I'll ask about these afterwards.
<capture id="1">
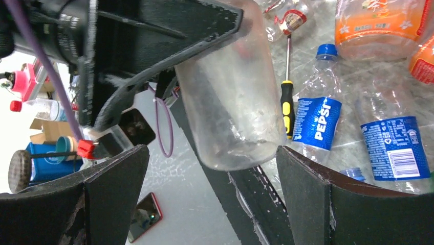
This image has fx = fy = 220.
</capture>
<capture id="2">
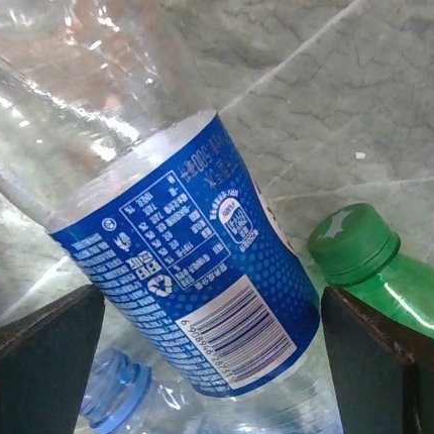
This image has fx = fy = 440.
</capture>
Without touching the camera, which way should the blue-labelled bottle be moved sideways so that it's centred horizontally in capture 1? left
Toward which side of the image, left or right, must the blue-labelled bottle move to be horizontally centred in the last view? right
